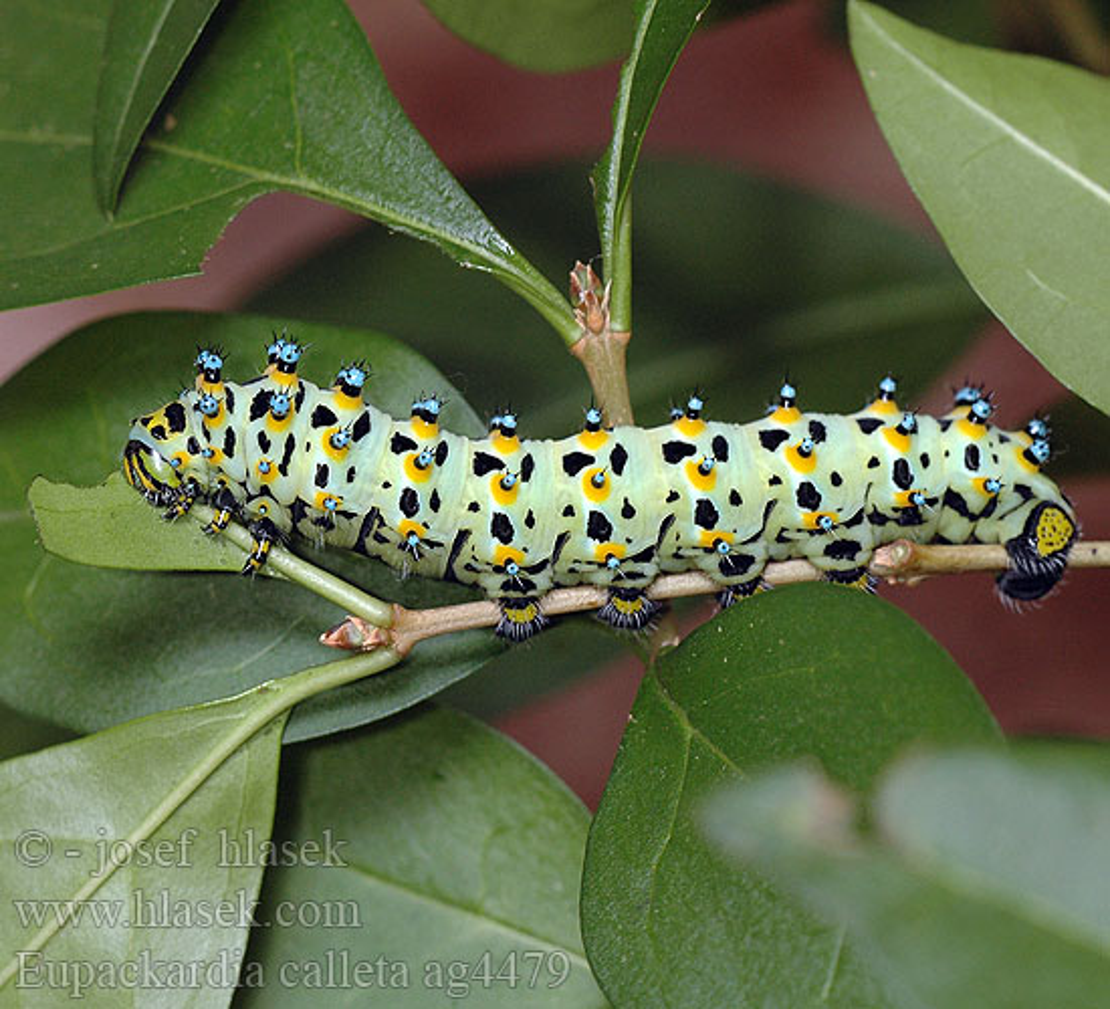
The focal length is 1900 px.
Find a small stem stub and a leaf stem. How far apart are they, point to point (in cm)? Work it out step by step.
Small stem stub: at (600, 346), depth ≈ 14.2 cm
Leaf stem: at (307, 574), depth ≈ 13.7 cm
Gap across the image ≈ 2.7 cm
Depth gap = 14.2 − 13.7 = 0.5 cm
Total distance = √(gap across the image² + depth gap²) = √(2.7² + 0.5²) = 2.7 cm
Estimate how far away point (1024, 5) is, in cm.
20.0
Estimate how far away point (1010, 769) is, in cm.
8.9
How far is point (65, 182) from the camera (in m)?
0.15
